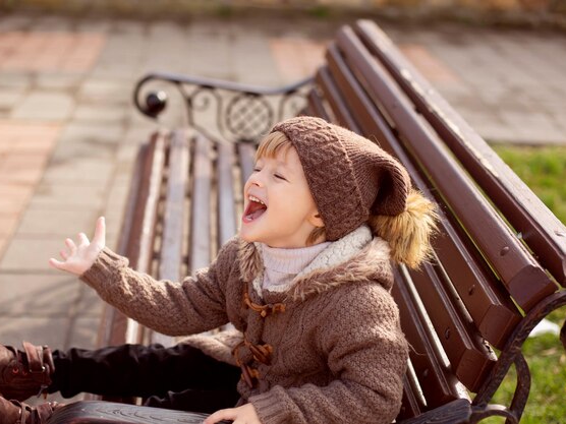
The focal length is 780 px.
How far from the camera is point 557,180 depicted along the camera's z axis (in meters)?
5.34

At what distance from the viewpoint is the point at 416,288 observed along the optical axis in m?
2.34

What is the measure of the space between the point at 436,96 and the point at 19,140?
338cm

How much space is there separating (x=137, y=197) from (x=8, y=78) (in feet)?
11.2

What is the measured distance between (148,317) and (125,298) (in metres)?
0.09

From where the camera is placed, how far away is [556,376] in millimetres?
3438

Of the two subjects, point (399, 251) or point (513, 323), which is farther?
point (399, 251)

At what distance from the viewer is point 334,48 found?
13.3 ft

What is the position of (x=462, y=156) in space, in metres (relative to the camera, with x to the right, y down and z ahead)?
(0.56, -0.17, 2.43)

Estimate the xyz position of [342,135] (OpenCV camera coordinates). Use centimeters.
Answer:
(15, -19, 196)

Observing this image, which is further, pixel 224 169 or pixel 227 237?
pixel 224 169

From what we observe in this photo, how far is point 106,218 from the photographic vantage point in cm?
443

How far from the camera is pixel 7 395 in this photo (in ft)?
7.56

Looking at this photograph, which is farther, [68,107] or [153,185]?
[68,107]

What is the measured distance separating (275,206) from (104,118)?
4.19m

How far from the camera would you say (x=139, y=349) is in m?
2.44

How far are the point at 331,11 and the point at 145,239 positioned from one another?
22.2ft

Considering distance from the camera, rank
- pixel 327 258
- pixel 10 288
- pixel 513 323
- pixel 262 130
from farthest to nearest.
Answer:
1. pixel 262 130
2. pixel 10 288
3. pixel 327 258
4. pixel 513 323

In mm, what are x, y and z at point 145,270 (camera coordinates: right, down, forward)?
(-512, 219, 2883)

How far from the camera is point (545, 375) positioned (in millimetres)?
3437

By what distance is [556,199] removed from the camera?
5.05 metres

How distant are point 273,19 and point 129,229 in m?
6.17

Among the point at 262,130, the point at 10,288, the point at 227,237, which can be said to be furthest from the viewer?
the point at 262,130
